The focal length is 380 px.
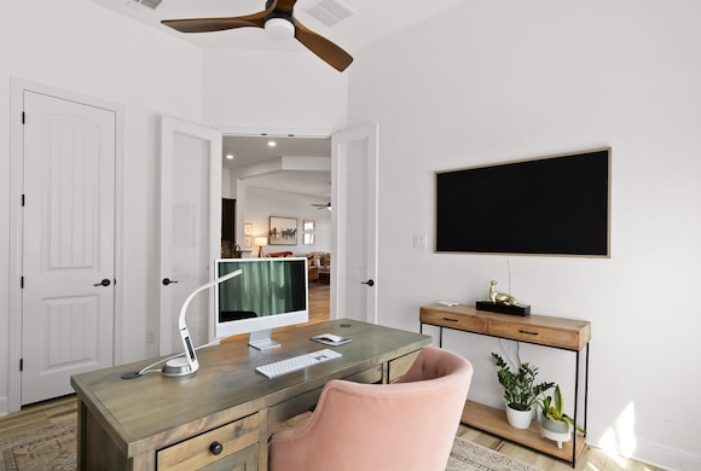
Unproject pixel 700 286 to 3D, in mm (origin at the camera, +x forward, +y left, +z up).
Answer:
(2068, -1912, -281)

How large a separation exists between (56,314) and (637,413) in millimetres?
4108

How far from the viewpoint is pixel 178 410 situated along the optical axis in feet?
3.85

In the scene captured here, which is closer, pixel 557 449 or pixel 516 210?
pixel 557 449

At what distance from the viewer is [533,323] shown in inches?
91.9

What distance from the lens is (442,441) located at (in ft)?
4.22

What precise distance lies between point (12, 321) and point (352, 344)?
2607mm

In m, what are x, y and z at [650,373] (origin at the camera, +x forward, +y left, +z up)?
(2.21, -1.76, -0.81)

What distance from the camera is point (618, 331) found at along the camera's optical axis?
232cm

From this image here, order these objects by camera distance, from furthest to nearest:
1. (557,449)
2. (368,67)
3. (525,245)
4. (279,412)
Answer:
(368,67) → (525,245) → (557,449) → (279,412)

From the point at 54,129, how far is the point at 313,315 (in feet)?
14.5

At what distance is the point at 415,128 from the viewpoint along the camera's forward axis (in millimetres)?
3372

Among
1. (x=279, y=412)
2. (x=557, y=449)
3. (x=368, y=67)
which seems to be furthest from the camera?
(x=368, y=67)

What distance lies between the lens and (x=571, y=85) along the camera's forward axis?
2.53 m

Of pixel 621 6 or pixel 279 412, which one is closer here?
pixel 279 412

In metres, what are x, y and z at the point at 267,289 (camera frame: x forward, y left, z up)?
(1.86, 0.40, -0.26)

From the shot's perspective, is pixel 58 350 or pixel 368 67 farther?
pixel 368 67

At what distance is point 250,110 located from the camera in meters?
3.91

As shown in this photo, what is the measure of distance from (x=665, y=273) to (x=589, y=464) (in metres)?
1.18

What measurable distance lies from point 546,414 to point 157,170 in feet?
12.1

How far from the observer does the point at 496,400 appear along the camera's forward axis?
9.25 ft

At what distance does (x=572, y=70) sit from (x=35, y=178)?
154 inches

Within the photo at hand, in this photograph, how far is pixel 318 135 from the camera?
3973 mm
